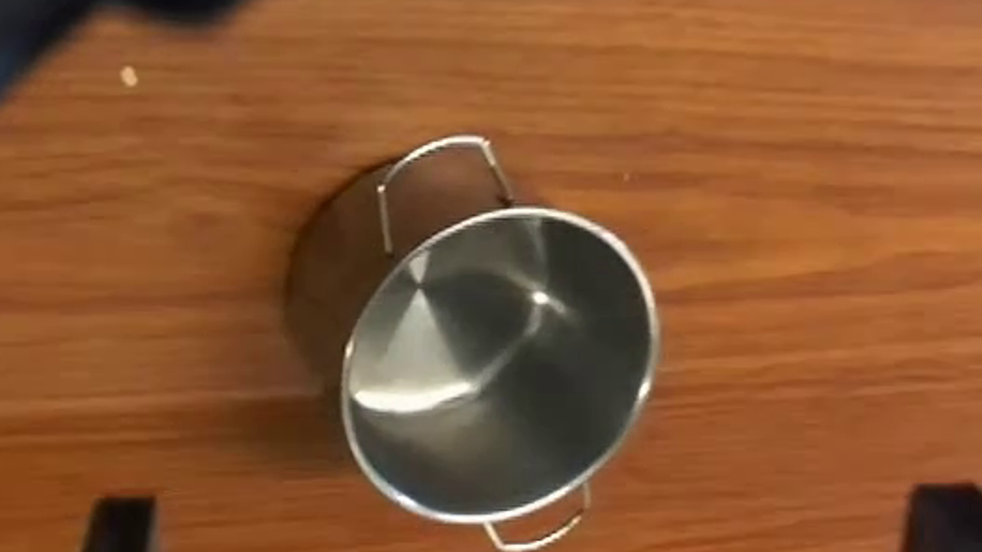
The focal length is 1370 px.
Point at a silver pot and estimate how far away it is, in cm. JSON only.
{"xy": [468, 306], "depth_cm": 43.7}
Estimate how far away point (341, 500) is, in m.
0.46
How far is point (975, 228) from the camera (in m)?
0.48
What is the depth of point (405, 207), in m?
0.38
